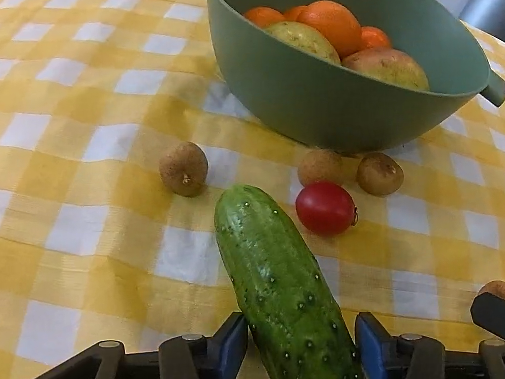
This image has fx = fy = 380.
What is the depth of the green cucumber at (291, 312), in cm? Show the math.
Physical span: about 3.3 cm
Opposite edges: (250, 330), (332, 296)
Span in the image = sqrt((332 - 250)^2 + (330 - 296)^2) = 89 px
Distance from the camera = focal length * physical span / span in the image = 380 * 3.3 / 89 = 14.1 cm
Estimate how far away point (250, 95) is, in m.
0.202
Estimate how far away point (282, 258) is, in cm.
14.2
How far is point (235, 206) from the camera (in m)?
0.159
